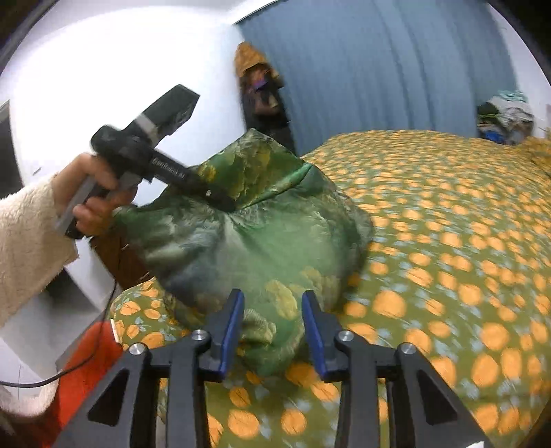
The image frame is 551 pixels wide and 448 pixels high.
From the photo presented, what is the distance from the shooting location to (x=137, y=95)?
1246 mm

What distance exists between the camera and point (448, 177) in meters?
0.525

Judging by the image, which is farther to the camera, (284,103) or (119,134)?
(284,103)

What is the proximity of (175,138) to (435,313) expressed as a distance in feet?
6.679

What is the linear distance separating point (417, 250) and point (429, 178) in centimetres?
42.3

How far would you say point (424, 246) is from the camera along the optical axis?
1.060 ft

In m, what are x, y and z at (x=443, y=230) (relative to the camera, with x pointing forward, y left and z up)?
(0.344, -0.372, 0.016)

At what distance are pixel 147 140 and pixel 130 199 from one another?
71mm

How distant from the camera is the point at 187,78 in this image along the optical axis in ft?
5.018

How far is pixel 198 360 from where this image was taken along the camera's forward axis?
0.214 ft

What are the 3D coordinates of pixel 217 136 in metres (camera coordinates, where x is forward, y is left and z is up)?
(1.980, 0.566, 1.056)

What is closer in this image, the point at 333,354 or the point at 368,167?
the point at 333,354

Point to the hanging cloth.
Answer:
(261,241)

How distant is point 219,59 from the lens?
171.6 cm

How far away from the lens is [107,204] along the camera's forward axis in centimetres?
18.1

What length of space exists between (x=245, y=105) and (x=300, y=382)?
2552 millimetres

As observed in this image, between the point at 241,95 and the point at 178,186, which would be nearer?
the point at 178,186

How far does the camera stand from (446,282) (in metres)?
0.241
